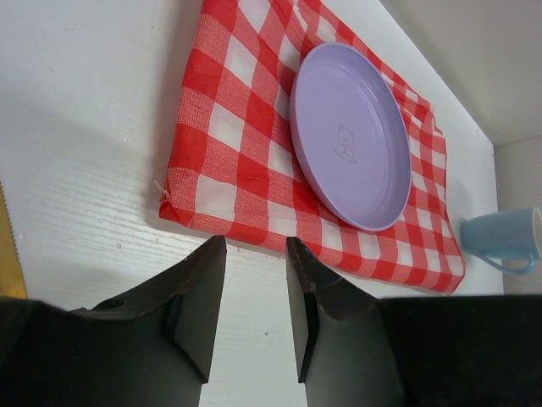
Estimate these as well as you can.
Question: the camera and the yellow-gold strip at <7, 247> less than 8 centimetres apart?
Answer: no

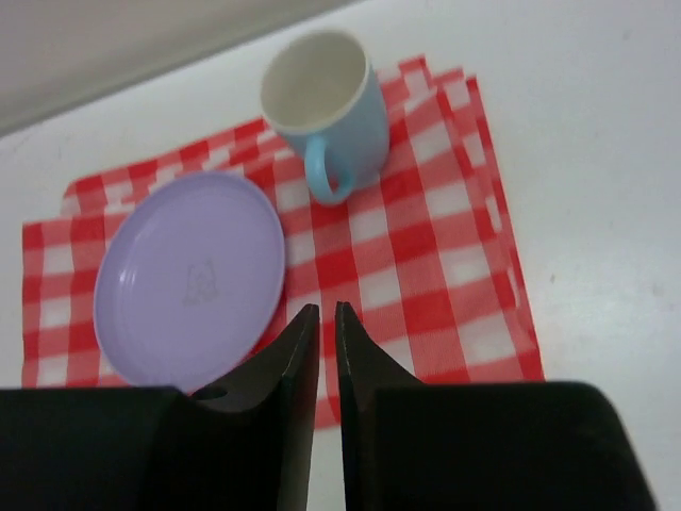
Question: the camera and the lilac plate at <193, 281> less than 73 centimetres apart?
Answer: yes

